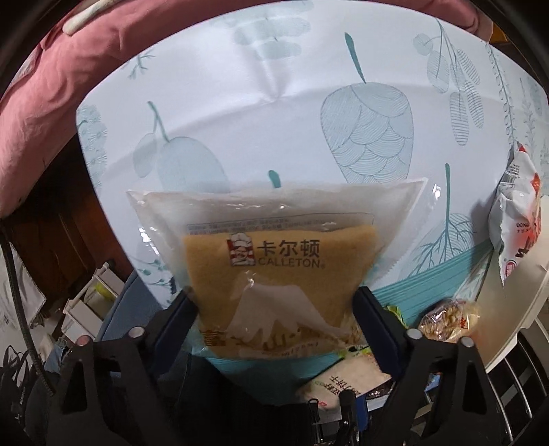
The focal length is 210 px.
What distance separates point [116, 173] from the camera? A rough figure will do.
10 cm
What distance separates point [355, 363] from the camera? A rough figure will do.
17 cm
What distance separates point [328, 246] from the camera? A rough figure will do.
9 cm
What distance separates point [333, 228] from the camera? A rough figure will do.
12 cm
